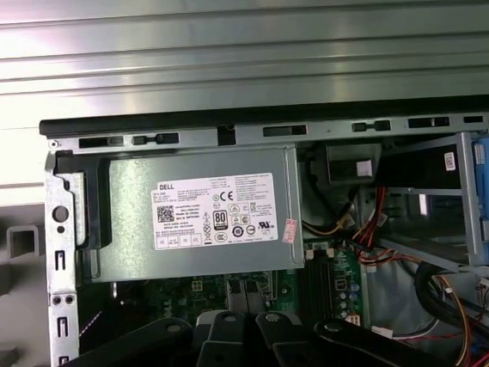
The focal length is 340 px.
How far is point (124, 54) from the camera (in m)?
0.379
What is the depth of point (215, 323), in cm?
10.5
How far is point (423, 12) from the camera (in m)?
0.391
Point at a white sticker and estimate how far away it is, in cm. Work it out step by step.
Location: (218, 210)
Opposite edges: (153, 217), (274, 206)
Size in the image = sqrt((274 - 153)**2 + (217 - 206)**2) = 121 px
True size ~ 7.7 cm
Depth = focal length * true size / size in the image = 340 * 7.7 / 121 = 21.6 cm
